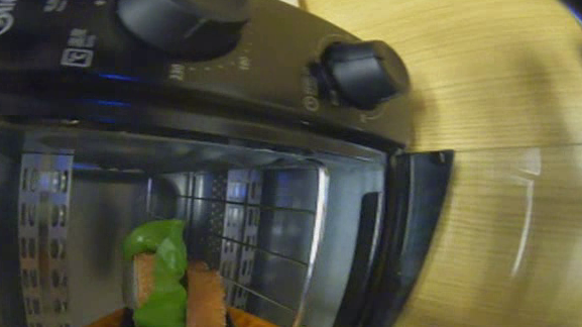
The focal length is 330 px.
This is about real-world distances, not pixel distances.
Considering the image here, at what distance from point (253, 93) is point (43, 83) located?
66 millimetres

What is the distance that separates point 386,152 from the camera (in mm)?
151

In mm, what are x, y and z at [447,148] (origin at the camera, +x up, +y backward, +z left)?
(9, -137, -72)

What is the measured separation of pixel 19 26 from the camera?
0.210ft

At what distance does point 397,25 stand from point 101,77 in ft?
0.490

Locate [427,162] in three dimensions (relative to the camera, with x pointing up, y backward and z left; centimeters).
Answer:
(0.2, -14.1, -6.3)

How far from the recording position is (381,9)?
0.543 ft

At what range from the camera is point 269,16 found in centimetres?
11.9

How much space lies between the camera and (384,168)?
15.0 cm

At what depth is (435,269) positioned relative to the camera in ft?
0.430

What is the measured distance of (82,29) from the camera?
76 millimetres

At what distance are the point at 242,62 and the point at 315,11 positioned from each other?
140mm

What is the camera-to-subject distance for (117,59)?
82mm

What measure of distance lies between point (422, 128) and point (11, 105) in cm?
16.1

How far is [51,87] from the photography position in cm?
7.3

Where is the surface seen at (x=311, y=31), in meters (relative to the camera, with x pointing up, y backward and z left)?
(0.063, -0.131, -0.013)
